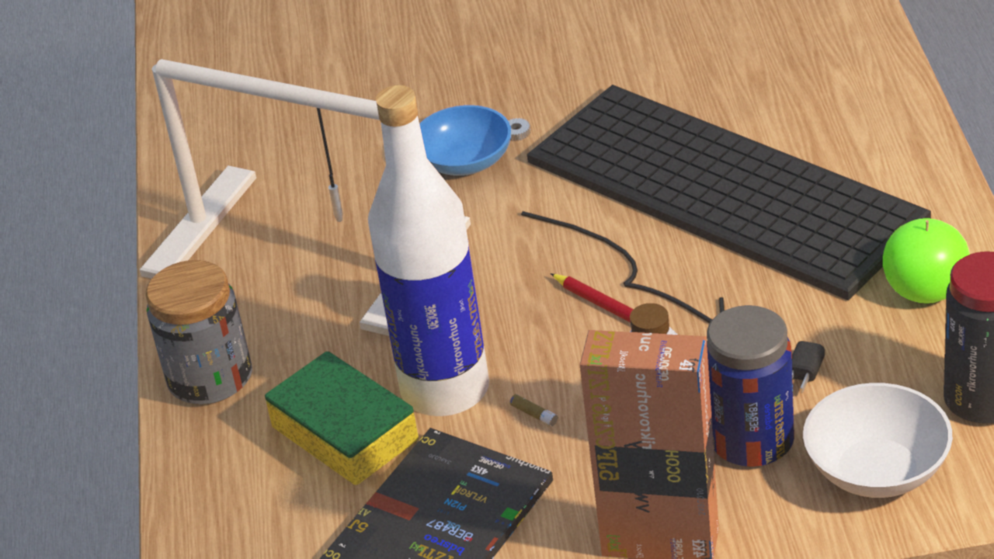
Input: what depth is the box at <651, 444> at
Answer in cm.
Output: 166
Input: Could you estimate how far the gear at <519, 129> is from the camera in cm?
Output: 216
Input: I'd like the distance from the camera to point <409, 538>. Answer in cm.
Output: 177
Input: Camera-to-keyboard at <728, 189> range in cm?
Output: 204
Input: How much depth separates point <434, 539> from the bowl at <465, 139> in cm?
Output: 40
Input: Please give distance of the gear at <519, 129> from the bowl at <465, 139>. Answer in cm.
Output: 5
